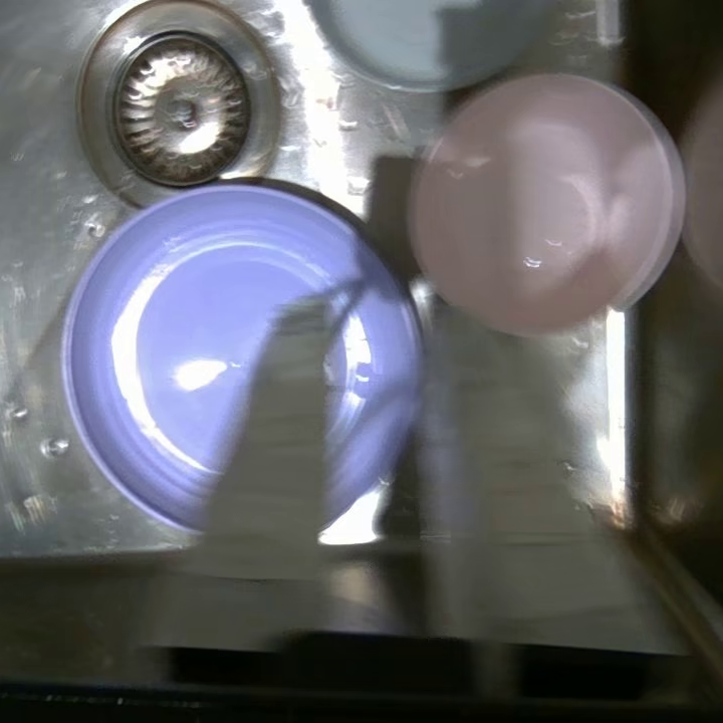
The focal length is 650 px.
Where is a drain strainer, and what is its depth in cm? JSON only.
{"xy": [178, 96], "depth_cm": 35.6}
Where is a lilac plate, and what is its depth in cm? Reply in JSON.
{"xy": [236, 249], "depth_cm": 36.1}
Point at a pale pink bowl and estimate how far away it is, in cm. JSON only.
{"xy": [512, 192], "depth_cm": 33.9}
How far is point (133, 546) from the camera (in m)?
0.41
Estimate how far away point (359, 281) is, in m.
0.35
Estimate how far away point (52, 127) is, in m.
0.36
